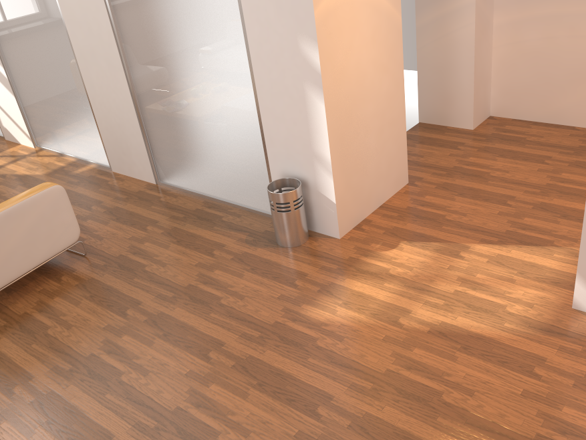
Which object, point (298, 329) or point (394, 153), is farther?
point (394, 153)

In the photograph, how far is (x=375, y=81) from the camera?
4260mm

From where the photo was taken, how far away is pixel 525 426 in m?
2.71

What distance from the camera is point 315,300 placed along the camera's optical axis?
3.76m

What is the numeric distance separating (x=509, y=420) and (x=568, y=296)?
41.5 inches

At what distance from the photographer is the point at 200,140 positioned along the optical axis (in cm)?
492

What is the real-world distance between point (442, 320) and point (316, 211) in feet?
4.44

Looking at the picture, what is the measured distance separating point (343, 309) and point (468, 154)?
238 cm

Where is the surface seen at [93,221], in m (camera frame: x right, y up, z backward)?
(-1.72, -0.01, -5.17)

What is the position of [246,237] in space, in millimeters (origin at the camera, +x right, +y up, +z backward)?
(-360, -132, -4574)

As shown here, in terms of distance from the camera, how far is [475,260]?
3893 millimetres

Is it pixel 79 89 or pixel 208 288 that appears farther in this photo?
pixel 79 89

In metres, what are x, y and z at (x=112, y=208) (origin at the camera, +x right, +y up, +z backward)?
(-1.60, 0.10, -5.32)

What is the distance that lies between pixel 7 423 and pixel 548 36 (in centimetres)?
517

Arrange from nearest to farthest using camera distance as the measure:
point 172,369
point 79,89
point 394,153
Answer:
1. point 172,369
2. point 394,153
3. point 79,89

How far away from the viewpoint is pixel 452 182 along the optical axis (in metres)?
4.88

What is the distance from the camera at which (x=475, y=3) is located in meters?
5.20

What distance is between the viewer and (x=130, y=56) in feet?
16.4

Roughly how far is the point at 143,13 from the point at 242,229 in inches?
72.0

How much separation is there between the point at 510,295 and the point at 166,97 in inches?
123

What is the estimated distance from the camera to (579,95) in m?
5.37

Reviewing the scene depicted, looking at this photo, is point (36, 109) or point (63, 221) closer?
point (63, 221)

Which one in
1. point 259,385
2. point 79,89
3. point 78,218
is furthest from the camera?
point 79,89
